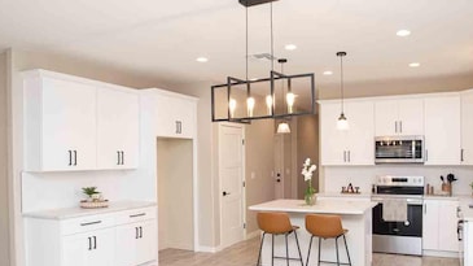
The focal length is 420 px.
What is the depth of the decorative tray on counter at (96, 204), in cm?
519.5
